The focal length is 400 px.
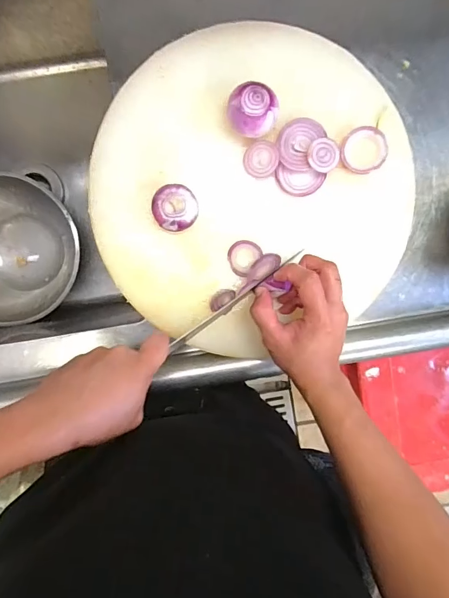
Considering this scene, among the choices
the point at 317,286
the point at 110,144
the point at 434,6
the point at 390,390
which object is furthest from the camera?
the point at 390,390

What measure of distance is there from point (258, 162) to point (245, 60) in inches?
4.30

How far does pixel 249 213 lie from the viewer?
46.7 cm

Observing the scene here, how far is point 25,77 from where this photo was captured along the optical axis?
807 millimetres

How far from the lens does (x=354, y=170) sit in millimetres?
448

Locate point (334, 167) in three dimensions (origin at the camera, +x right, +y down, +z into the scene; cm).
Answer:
(11.9, -14.3, 43.7)

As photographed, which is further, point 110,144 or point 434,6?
point 434,6

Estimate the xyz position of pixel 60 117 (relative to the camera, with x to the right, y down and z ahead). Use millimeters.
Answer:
(-372, -411, 915)

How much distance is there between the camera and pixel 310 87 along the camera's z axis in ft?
1.440

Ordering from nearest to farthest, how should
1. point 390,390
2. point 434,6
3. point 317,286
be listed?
point 317,286, point 434,6, point 390,390

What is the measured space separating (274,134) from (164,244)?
174mm

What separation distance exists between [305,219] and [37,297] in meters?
0.623

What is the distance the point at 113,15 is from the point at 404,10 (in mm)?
369

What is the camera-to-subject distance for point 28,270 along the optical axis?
0.865 m

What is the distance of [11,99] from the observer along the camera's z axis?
840 millimetres

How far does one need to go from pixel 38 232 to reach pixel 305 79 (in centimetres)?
62.8

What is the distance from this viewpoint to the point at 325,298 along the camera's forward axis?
406 millimetres

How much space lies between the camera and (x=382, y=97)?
0.441m

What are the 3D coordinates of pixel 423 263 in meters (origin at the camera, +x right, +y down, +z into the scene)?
(0.272, -0.048, 0.551)

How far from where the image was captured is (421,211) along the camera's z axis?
53.8cm

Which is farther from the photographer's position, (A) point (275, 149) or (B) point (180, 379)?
(B) point (180, 379)

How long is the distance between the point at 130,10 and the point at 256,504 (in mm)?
631

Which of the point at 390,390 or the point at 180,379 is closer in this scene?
the point at 180,379
